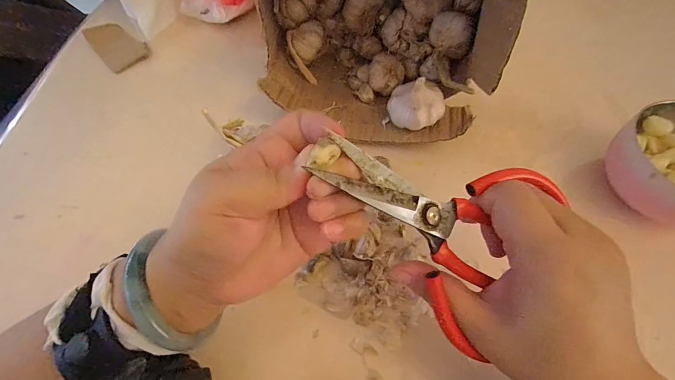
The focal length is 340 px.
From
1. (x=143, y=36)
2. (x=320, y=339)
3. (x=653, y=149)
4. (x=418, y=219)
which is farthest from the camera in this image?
(x=143, y=36)

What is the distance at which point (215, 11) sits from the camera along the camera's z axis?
447 mm

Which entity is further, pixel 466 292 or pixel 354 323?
pixel 354 323

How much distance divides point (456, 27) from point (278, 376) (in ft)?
1.183

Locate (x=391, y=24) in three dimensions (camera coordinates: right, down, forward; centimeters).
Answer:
(6.2, -19.1, 39.4)

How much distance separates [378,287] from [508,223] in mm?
146

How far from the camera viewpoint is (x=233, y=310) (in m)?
0.290

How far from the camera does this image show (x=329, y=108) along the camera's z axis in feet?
1.261

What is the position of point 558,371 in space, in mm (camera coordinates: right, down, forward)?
(112, 92, 172)

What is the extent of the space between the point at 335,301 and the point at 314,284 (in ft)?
0.076

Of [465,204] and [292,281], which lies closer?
[465,204]

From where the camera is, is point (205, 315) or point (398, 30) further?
point (398, 30)

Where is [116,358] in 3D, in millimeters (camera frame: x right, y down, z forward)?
(-124, 95, 191)

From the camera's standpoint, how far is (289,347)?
28.0 centimetres

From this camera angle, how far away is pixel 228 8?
0.447m

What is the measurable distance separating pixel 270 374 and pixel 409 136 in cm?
25.9

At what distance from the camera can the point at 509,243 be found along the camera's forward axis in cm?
17.7

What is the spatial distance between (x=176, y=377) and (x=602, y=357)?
23.1cm

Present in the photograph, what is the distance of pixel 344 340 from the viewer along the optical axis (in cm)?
27.8

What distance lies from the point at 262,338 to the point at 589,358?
0.222 metres

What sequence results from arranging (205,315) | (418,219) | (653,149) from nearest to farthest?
(418,219) → (205,315) → (653,149)

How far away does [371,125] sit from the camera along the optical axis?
373 millimetres

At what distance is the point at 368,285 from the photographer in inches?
11.72
